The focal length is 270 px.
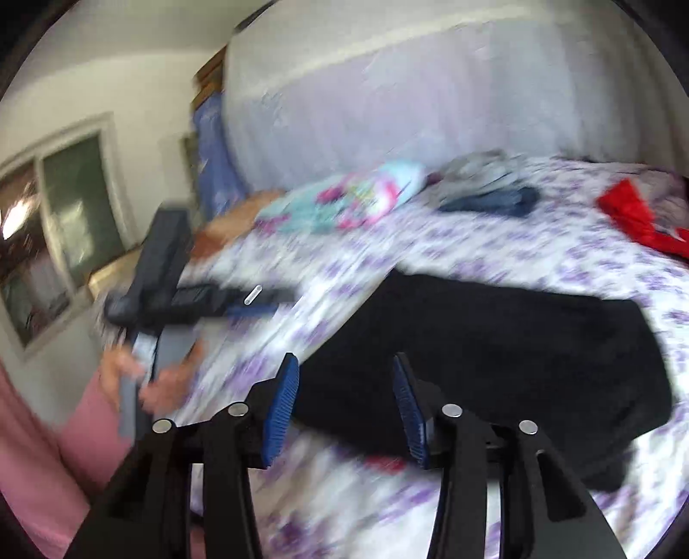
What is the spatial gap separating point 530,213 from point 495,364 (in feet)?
1.74

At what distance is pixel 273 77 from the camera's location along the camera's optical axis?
0.86m

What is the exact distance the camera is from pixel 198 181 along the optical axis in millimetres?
1537

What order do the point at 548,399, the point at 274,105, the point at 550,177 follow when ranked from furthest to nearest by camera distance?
1. the point at 274,105
2. the point at 550,177
3. the point at 548,399

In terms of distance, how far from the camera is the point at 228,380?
0.794 feet

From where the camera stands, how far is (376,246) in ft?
1.69

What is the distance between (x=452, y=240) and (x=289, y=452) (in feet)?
1.46

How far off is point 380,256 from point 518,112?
67.8 centimetres

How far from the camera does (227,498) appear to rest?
0.04m

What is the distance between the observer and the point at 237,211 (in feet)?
3.10

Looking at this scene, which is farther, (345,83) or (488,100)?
(345,83)

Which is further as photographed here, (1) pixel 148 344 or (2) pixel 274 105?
(2) pixel 274 105

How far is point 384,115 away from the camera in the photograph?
801 mm

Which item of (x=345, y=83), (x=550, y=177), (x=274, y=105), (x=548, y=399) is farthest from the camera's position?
(x=274, y=105)

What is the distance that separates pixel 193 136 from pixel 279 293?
6.341 feet

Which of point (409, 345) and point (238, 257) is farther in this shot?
point (238, 257)

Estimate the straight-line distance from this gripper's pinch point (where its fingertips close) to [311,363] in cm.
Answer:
12.0

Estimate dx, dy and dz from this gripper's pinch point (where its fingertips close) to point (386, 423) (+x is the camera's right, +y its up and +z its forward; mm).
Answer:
(27, -54, 38)

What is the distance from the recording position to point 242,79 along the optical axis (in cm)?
91.7

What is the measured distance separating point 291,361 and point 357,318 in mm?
184

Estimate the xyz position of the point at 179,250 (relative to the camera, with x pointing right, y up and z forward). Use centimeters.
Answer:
(-14.2, 3.6, 19.3)

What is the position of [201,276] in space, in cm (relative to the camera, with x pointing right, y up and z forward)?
(-35.5, 4.2, 58.7)

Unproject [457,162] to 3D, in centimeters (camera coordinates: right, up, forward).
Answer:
(33.5, 39.4, 68.0)

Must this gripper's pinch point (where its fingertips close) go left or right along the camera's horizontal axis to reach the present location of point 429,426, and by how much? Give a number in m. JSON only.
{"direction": "right", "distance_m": 0.024}

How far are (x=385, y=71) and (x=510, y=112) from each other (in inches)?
18.08

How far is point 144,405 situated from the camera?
0.547 feet

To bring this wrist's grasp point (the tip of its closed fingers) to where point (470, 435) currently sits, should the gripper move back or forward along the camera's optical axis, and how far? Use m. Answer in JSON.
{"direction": "back", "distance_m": 0.068}
